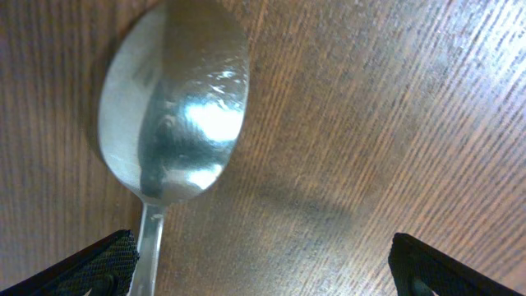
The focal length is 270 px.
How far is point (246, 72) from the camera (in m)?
0.082
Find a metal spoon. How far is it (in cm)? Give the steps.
Position in the image: (173, 115)
Opposite edges: (98, 132), (229, 161)
Apparent size = √((229 − 98)² + (161 − 132)²) = 134 px
Physical size ≈ 4.0 cm
Depth = focal length × physical size / apparent size = 270 × 4.0 / 134 = 8.1 cm
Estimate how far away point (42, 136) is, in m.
0.096
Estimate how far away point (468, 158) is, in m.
0.098
